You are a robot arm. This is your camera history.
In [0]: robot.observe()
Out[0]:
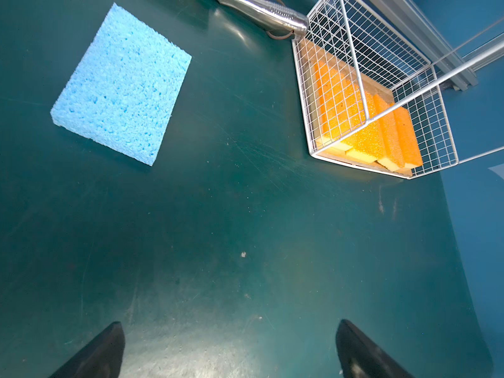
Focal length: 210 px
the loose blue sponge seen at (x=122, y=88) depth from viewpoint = 17.3 centimeters.
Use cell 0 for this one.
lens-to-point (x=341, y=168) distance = 35.3 centimeters.
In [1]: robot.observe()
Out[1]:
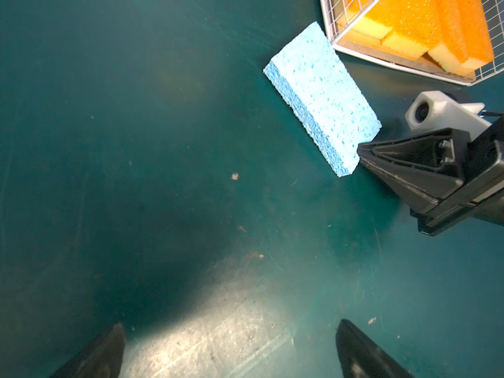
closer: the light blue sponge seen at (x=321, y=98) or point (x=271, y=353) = Point (x=271, y=353).
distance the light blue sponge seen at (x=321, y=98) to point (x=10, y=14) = 21.6 centimeters.
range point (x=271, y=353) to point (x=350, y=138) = 18.6 centimeters.
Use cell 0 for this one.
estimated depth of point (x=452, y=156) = 61.1 centimeters.
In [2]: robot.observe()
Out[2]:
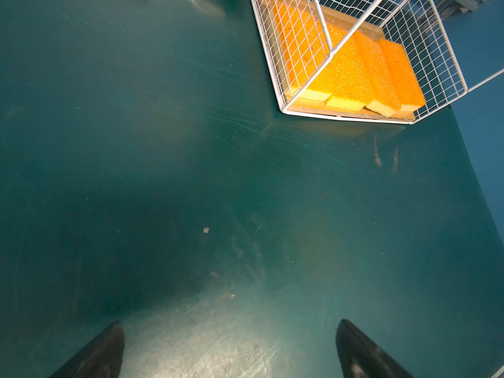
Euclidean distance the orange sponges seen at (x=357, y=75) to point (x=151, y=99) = 27.4 centimeters.
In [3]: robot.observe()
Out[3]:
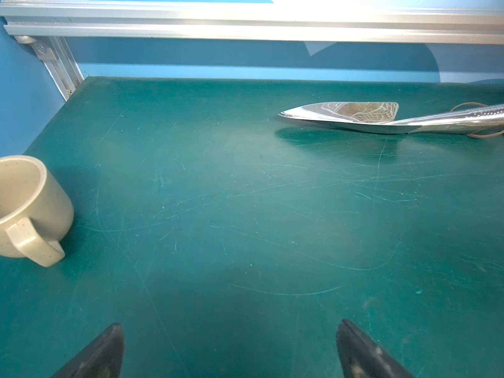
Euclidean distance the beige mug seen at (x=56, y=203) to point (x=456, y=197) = 36.6 centimeters.
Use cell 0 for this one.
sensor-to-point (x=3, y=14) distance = 15.1 centimeters.
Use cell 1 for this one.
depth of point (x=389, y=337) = 21.6 centimeters.
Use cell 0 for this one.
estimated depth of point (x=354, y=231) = 33.3 centimeters.
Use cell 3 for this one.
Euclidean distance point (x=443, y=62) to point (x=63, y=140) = 56.8 centimeters.
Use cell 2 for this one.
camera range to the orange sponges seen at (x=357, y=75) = 32.0 centimeters.
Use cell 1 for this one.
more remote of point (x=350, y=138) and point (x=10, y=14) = Point (x=350, y=138).
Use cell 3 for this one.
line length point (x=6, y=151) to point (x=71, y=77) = 15.9 centimeters.
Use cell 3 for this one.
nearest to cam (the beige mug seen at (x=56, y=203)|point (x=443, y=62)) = The beige mug seen at (x=56, y=203).
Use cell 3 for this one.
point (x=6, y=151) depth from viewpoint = 24.9 centimeters.
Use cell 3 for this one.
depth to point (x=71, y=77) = 34.2 centimeters.
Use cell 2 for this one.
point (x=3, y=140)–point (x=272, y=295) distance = 25.1 centimeters.
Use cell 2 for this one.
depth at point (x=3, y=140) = 14.1 centimeters.
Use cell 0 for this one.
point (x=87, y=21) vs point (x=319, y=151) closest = Point (x=87, y=21).
